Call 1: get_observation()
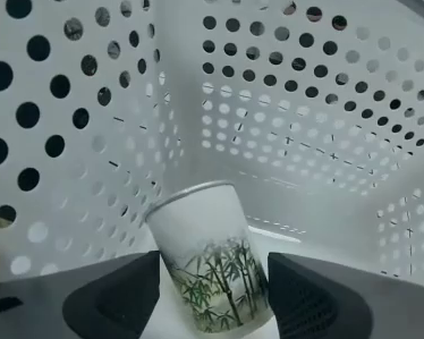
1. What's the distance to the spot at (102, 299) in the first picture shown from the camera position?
approx. 4.3 cm
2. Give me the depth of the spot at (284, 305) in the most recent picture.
approx. 6.4 cm
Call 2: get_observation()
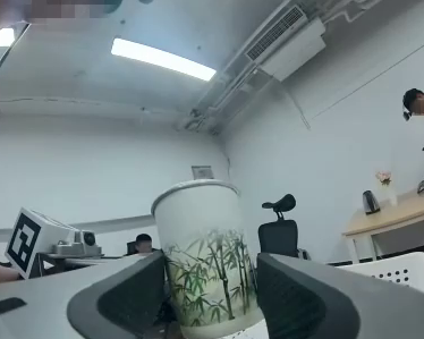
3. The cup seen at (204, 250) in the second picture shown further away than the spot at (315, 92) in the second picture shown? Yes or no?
no
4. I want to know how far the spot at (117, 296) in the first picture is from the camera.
approx. 5.0 cm
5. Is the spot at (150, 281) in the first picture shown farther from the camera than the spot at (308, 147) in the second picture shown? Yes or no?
no
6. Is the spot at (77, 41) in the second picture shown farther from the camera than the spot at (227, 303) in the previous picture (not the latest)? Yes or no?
yes
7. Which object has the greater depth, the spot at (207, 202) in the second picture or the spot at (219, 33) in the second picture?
the spot at (219, 33) in the second picture
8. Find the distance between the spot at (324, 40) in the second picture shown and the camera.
approx. 195.9 cm
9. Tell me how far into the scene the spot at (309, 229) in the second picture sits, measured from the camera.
approx. 228.7 cm
